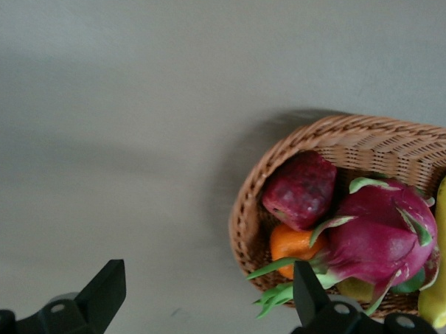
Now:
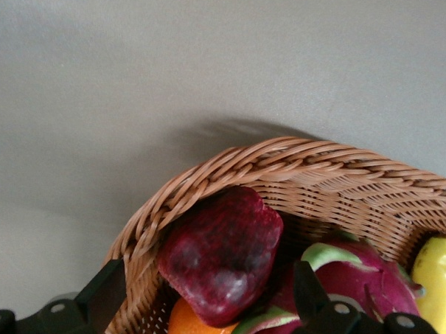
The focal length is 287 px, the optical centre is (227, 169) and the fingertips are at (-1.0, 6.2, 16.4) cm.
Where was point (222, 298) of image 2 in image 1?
[306, 210]
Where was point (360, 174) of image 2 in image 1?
[380, 131]
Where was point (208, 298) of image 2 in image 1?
[298, 210]
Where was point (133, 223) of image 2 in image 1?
[251, 176]
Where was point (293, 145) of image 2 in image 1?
[336, 120]
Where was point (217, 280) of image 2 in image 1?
[302, 200]
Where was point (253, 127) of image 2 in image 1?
[308, 113]
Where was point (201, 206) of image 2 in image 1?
[286, 162]
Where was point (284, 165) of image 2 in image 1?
[332, 132]
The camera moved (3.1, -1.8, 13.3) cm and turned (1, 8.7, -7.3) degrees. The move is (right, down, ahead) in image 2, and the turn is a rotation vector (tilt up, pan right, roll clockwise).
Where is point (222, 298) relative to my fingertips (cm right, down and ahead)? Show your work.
Match in image 1: (306, 210)
Lens distortion: small
Corrected for the turn = (306, 210) rotated by (-1, -8.7, 7.3) degrees = (255, 221)
Parallax in y = 221 − 298 = -77 px
Pixels from centre = 221 − 169 = 52 px
Depth = (focal length × move down − pixels from centre × move ahead) / parallax = (287 × (-1.8) − 52 × 13.3) / (-77) = (-516.6 − 691.6) / (-77) = -1208.2 / (-77) = 15.7 cm
Right of the camera = (x − centre x) × depth / focal length = (222 − 227) × 15.7 / 287 = -0.3 cm
Down from the camera = (y − centre y) × depth / focal length = (298 − 169) × 15.7 / 287 = 7.1 cm
Offset = (right, down, depth) − fingertips = (-0.3, 7.1, 15.7) − (-1.0, 6.2, 16.4) = (0.7, 0.9, -0.7) cm
Between the fingers? yes
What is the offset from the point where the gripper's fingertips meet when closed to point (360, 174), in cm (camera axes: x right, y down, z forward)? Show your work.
Match in image 1: (380, 131)
Lens distortion: small
Corrected for the turn = (380, 131) rotated by (-1, -8.7, 7.3) degrees = (331, 154)
Parallax in x = 331 − 360 = -29 px
Pixels from centre = 331 − 227 = 104 px
Depth = (focal length × move right − pixels from centre × move ahead) / parallax = (287 × 3.1 − 104 × 13.3) / (-29) = (889.7 − 1383.2) / (-29) = -493.5 / (-29) = 17.0 cm
Right of the camera = (x − centre x) × depth / focal length = (360 − 227) × 17.0 / 287 = 7.9 cm
Down from the camera = (y − centre y) × depth / focal length = (174 − 169) × 17.0 / 287 = 0.3 cm
Offset = (right, down, depth) − fingertips = (7.9, 0.3, 17.0) − (-1.0, 6.2, 16.4) = (8.9, -5.9, 0.6) cm
Between the fingers? no
